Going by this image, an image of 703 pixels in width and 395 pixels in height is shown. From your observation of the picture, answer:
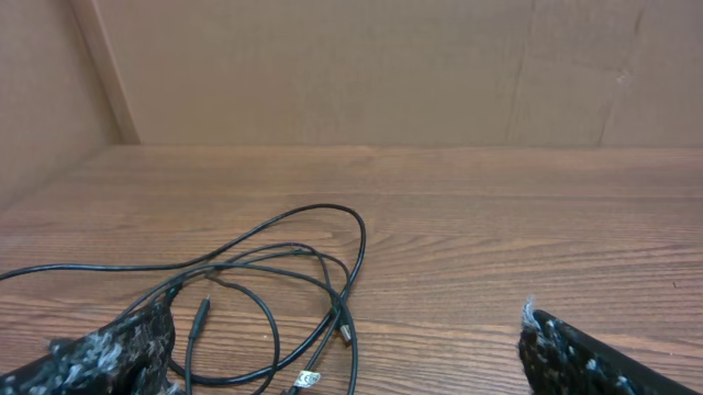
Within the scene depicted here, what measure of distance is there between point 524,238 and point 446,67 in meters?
0.298

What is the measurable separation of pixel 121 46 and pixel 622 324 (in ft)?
2.522

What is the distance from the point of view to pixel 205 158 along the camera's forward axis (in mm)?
614

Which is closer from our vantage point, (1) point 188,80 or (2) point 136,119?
(1) point 188,80

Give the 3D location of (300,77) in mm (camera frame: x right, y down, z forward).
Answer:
(-86, -198, 584)

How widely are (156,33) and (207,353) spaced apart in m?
0.530

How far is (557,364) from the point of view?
0.079 m

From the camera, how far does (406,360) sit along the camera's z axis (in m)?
0.270

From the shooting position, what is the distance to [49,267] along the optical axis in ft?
1.244

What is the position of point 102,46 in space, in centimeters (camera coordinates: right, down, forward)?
(-42.3, -25.7, 59.8)

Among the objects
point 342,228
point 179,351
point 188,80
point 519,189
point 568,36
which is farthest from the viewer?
point 188,80

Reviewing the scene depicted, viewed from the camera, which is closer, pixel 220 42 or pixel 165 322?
pixel 165 322

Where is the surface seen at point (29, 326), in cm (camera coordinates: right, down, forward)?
(-29.0, 11.5, 31.7)

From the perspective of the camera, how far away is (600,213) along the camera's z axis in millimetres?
418

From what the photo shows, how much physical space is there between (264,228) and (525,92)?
0.444 m

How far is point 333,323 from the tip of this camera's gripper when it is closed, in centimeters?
21.1

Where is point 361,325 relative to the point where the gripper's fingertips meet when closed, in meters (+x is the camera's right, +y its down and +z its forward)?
(0.009, 0.073, 0.204)

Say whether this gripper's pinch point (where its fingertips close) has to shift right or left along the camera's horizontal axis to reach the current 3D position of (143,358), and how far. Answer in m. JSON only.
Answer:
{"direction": "left", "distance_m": 0.047}

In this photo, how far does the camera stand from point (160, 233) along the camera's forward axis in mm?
430

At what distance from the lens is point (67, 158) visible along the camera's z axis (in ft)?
1.962

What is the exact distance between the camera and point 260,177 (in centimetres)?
54.2

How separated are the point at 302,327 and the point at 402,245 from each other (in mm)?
142

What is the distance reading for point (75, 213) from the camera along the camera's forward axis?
1.568 feet

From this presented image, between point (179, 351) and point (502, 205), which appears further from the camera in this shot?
point (502, 205)

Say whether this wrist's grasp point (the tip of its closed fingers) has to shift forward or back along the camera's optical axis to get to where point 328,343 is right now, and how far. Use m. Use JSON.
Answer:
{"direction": "forward", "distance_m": 0.192}

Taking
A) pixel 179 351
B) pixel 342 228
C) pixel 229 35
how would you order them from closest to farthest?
pixel 179 351 → pixel 342 228 → pixel 229 35

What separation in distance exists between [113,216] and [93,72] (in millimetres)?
326
